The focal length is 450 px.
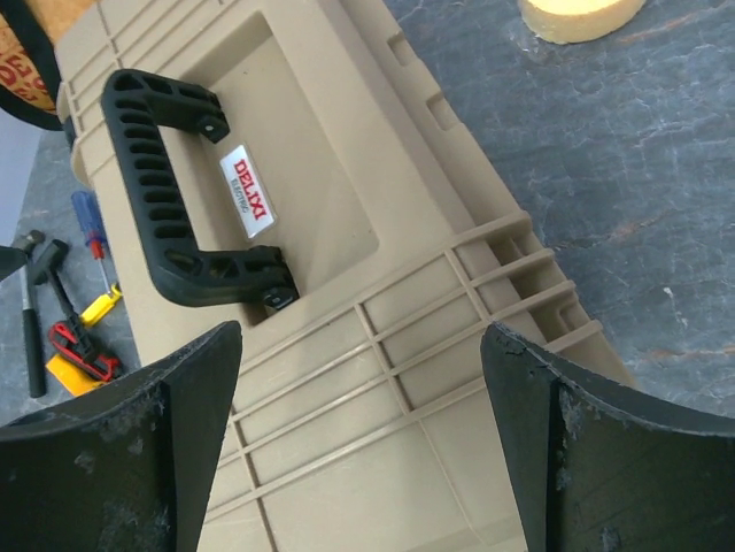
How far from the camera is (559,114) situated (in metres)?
0.396

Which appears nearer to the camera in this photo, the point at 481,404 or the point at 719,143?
the point at 481,404

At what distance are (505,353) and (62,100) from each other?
14.53 inches

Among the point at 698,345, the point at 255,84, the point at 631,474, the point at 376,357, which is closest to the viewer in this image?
the point at 631,474

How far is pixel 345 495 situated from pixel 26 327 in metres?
0.641

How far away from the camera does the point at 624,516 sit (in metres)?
0.071

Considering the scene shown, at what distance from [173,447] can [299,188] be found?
0.575ft

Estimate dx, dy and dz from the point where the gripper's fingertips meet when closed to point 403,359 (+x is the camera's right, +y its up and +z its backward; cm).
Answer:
(1.8, -1.7, -4.3)

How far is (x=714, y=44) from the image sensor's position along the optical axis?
0.356m

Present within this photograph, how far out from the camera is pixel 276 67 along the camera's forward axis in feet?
0.877

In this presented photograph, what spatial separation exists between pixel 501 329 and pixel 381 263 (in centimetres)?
7.9

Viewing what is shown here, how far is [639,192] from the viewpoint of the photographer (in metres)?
0.361

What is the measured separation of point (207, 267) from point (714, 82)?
1.331ft

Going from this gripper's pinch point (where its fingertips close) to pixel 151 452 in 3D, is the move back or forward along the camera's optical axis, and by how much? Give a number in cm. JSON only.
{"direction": "back", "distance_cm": 6.4}

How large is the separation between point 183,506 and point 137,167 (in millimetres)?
173

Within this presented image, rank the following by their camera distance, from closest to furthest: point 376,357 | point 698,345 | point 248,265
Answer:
point 376,357 → point 248,265 → point 698,345

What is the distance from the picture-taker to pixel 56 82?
555 millimetres

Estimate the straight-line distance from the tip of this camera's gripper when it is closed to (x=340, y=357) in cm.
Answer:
5.6

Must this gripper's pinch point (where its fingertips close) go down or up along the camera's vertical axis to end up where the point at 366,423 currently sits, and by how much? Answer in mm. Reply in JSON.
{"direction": "down", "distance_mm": 45}

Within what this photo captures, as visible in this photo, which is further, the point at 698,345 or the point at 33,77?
the point at 33,77

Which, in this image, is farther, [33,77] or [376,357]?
[33,77]

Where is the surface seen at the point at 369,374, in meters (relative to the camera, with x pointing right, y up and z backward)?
(0.002, -0.042, -0.197)

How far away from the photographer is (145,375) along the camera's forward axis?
3.86 inches

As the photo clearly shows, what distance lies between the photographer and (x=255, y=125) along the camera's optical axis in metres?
0.267

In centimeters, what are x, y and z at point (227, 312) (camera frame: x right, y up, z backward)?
(-7.2, -1.8, -23.4)

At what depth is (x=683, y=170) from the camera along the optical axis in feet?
1.150

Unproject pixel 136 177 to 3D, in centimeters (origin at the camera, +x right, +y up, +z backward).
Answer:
(-10.9, 4.8, -21.3)
